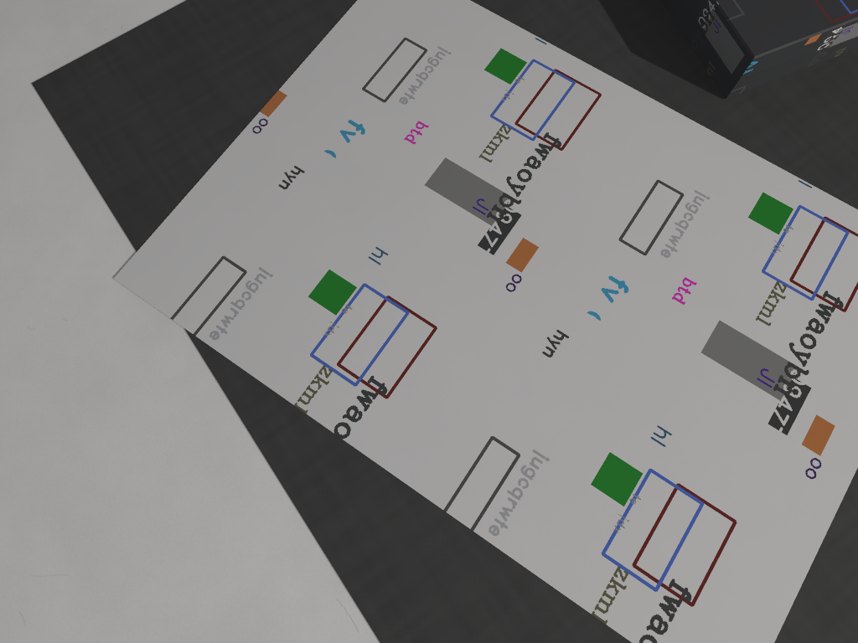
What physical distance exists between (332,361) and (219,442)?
55 mm

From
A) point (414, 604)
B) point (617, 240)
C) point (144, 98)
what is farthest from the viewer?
point (144, 98)

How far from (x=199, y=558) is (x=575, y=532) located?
0.144 m

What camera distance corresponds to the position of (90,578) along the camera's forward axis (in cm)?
24.6

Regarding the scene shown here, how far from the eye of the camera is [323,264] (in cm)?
28.3

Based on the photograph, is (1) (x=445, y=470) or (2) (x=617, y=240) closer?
(1) (x=445, y=470)

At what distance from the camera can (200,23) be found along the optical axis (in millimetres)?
321

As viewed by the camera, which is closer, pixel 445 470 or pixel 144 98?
pixel 445 470

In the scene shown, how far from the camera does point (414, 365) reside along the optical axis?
0.885 feet

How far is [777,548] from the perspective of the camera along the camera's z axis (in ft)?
0.814

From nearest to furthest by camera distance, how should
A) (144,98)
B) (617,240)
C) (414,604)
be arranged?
(414,604), (617,240), (144,98)

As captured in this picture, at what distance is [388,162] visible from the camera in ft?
0.977

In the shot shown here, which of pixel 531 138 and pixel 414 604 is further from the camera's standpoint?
pixel 531 138

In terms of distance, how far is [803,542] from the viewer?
0.816ft

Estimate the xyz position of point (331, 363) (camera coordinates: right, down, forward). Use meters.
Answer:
(-0.040, 0.017, 0.270)

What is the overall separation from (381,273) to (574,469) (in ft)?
0.372

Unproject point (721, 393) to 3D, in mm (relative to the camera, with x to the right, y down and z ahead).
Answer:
(119, 29, 266)

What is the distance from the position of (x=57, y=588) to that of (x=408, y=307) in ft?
0.563

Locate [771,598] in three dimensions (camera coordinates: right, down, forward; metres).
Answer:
(0.127, 0.103, 0.243)

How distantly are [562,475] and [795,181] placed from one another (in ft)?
0.563

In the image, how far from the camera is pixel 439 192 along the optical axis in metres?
0.293

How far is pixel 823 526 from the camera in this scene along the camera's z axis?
0.250 m
